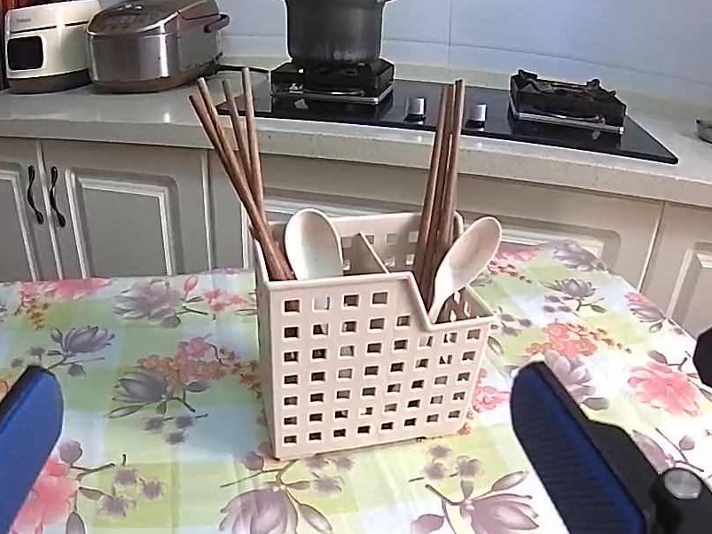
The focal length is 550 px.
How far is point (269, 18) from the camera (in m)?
1.366
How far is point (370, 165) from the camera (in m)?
0.825
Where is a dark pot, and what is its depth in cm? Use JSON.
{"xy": [335, 20], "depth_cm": 96.7}
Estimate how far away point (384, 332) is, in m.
0.318
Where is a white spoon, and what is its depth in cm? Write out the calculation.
Position in the image: (473, 248)
Opposite edges: (433, 294), (498, 222)
Apparent span = √((498 − 433)² + (294 − 222)²) = 97 px
True span ≈ 6.6 cm
Depth = focal length × true span / apparent span = 550 × 6.6 / 97 = 37.4 cm
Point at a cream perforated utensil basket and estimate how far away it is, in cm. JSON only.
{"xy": [356, 369], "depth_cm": 32.7}
